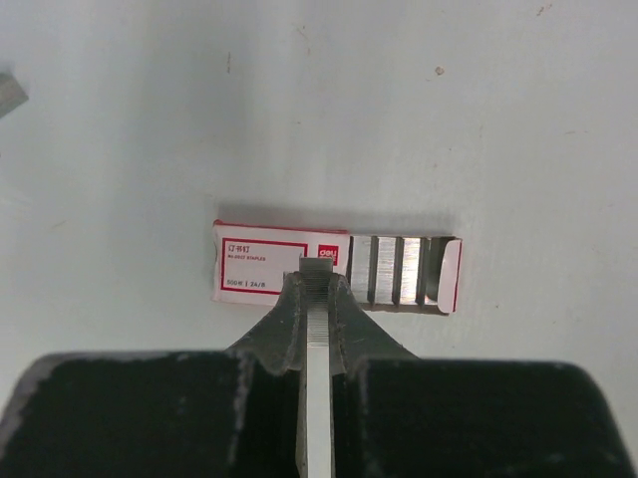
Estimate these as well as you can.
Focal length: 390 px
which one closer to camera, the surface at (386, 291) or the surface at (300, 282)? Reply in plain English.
Of the surface at (386, 291) and the surface at (300, 282), the lower depth value goes to the surface at (300, 282).
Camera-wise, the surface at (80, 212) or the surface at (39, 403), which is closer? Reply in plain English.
The nearer to the camera, of the surface at (80, 212) and the surface at (39, 403), is the surface at (39, 403).
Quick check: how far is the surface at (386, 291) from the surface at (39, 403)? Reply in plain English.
The surface at (39, 403) lies at a distance from the surface at (386, 291) of about 17.6 centimeters.
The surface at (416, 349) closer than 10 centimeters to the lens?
nope
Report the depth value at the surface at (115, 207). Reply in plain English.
The surface at (115, 207) appears at a camera distance of 19.9 centimeters.
